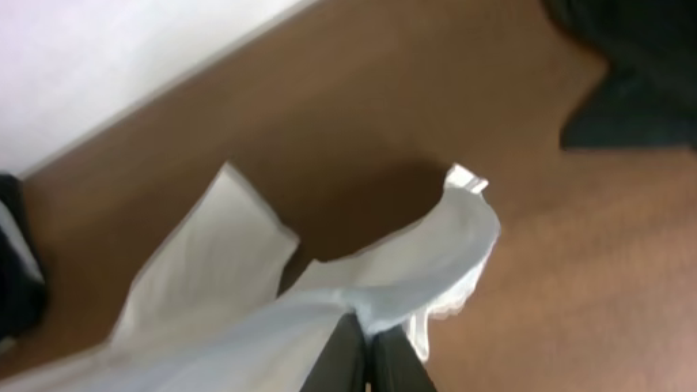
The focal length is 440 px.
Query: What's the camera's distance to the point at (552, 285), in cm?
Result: It's about 44.6 cm away.
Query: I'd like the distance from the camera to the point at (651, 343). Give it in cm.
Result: Maybe 40.3 cm.
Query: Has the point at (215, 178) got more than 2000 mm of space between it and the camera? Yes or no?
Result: No
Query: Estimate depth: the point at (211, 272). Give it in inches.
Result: Somewhere near 23.2 in.
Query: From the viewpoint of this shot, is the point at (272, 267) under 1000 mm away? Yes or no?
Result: Yes
